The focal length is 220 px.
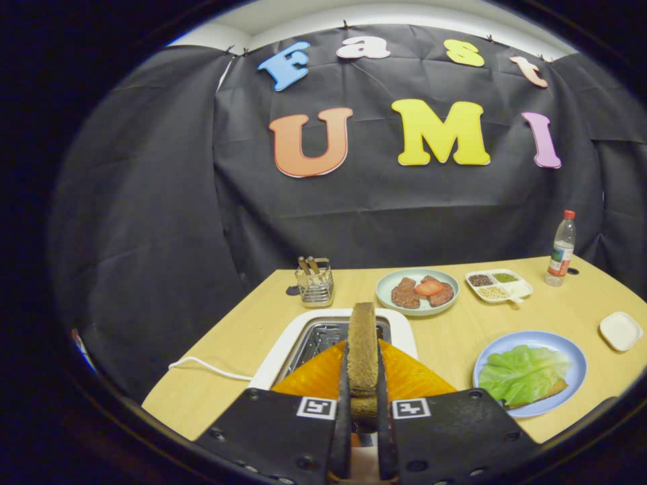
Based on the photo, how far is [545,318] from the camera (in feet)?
0.764

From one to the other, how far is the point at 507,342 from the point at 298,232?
0.760 metres

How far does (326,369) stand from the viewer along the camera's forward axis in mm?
95

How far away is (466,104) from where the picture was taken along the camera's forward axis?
0.534 metres

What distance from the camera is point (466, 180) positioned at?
632mm

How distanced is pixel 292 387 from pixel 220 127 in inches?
41.94

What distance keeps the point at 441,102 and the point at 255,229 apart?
0.948m

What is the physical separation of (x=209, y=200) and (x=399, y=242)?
2.580 ft

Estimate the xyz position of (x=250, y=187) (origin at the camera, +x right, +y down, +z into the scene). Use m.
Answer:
(-0.304, -0.248, 0.817)

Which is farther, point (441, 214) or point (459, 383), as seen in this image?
point (441, 214)

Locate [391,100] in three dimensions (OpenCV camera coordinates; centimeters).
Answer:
(21.3, -62.3, 62.2)

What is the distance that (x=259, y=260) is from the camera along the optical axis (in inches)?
35.64

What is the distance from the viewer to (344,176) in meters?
0.745

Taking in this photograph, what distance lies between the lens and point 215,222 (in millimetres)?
824

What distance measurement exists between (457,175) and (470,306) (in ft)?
1.777

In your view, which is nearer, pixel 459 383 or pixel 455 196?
pixel 459 383

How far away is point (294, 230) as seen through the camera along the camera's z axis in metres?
0.831

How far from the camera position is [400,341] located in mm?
148

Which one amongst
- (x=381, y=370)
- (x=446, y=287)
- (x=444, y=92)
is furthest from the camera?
(x=444, y=92)

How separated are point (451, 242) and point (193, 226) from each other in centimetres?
99.4

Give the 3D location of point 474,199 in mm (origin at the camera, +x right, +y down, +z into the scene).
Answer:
(539, -191, 640)

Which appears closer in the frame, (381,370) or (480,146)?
(381,370)

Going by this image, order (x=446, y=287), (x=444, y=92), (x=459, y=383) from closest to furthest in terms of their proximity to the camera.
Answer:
(x=459, y=383) → (x=446, y=287) → (x=444, y=92)
